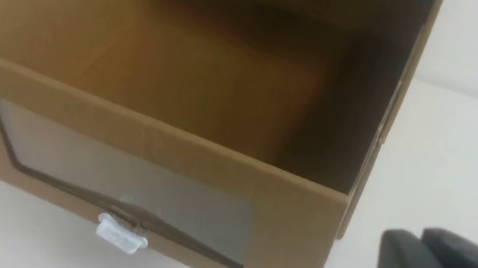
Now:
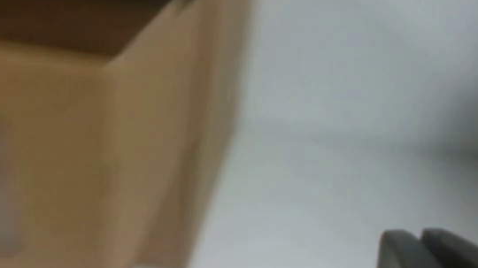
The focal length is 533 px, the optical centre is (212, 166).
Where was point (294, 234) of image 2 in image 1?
[458, 212]
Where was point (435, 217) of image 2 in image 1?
out of view
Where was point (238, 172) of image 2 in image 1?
[413, 127]
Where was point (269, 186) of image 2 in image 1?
[443, 149]
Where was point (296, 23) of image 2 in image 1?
out of view
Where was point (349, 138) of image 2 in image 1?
out of view
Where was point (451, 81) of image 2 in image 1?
out of view
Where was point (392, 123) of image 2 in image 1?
out of view
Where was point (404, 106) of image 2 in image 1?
out of view
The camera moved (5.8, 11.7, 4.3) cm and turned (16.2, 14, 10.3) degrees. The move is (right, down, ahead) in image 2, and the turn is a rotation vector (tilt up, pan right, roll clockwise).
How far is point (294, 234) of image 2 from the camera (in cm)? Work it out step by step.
In image 1: (458, 212)
Lens distortion: small
With the camera's turn undone = (458, 212) rotated by (-16.2, -14, -10.3) degrees = (339, 328)
Parallax in y = 328 - 234 = 94 px
Pixels from centre = 328 - 166 = 162 px
Depth = (focal length * move down - pixels from centre * move ahead) / parallax = (533 * 11.7 - 162 * 4.3) / 94 = (6236.1 - 696.6) / 94 = 5539.5 / 94 = 58.9 cm
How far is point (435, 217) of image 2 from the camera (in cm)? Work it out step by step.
In image 1: out of view, so can't triangulate
Depth ≈ 63.6 cm
